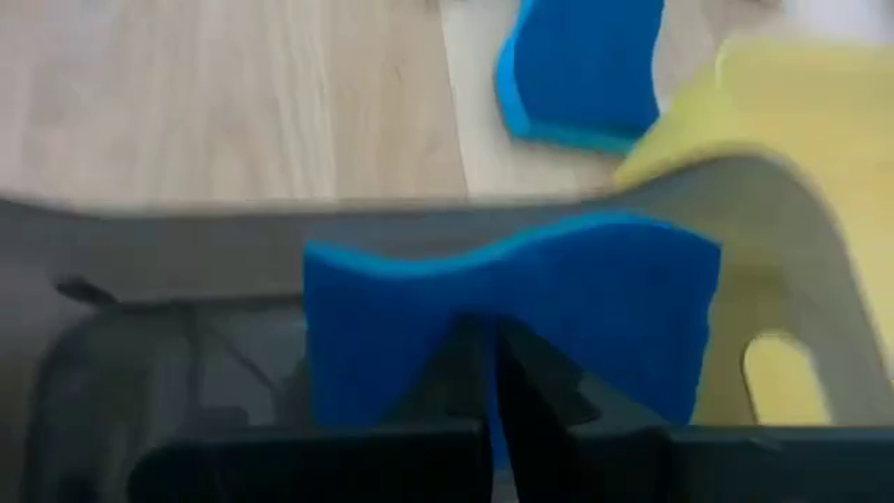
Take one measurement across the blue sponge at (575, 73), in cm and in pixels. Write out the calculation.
Actual size ≈ 6.4 cm
Opposite edges: (496, 70), (651, 76)
Size in pixels = sqrt((651 - 496)^2 + (76 - 70)^2) = 155 px
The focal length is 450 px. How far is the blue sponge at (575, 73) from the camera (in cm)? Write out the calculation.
Depth = focal length * actual size / size in pixels = 450 * 6.4 / 155 = 18.6 cm
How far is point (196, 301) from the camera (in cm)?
14.1
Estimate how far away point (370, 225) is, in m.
0.158
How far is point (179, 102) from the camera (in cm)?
15.5
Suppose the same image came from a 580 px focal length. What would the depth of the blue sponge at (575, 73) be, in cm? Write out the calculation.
Depth = focal length * actual size / size in pixels = 580 * 6.4 / 155 = 23.9 cm
